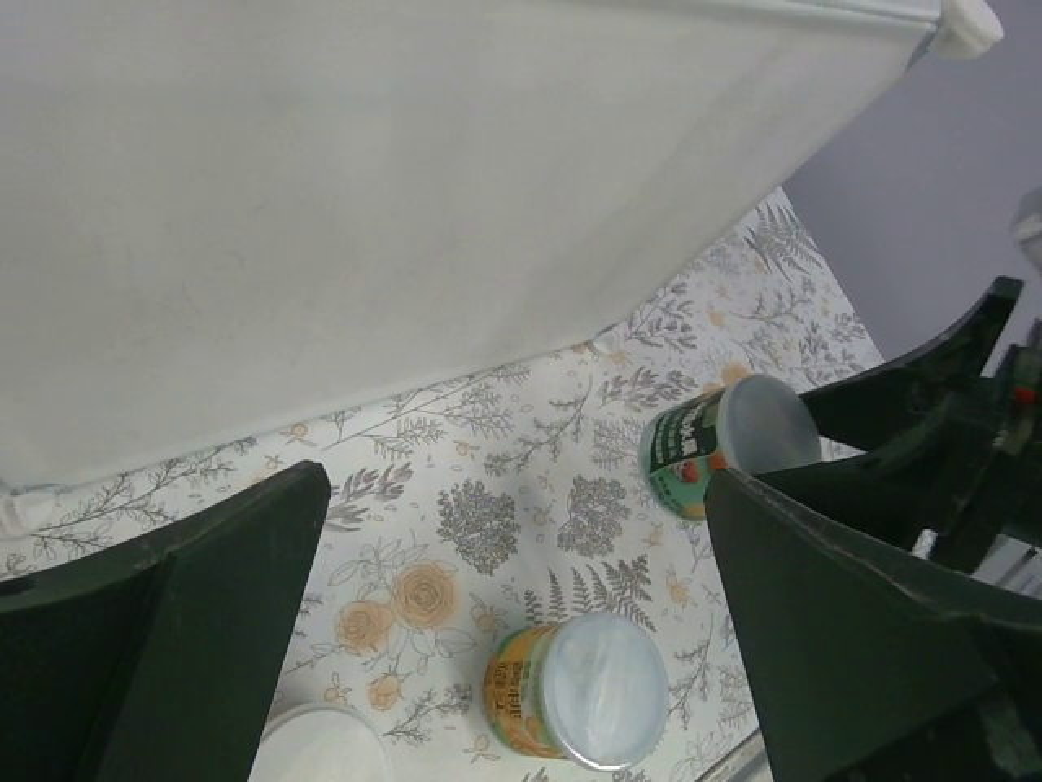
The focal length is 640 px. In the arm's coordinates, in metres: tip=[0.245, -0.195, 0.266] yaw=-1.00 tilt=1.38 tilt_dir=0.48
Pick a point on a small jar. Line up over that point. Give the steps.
Small jar: pixel (577, 688)
Going straight down, the gripper lands at: (313, 625)
Offset right in the picture ≈ 0.118 m
Offset up in the picture ≈ -0.033 m
Picture right, in the arm's axes = (cos(yaw), sin(yaw)) = (cos(-1.00), sin(-1.00)) = (0.540, -0.841)
Picture up, in the arm's axes = (-sin(yaw), cos(yaw)) = (0.841, 0.540)
Move = offset right * picture right + offset up * picture up = 0.118 * (0.540, -0.841) + (-0.033) * (0.841, 0.540) = (0.036, -0.117) m
Goal = tip + move = (0.245, -0.195) + (0.036, -0.117) = (0.281, -0.312) m
Length of the move = sqrt(0.036^2 + (-0.117)^2) = 0.122 m
Lined up already (within 0.02 m)? 0.122 >= 0.02, so no
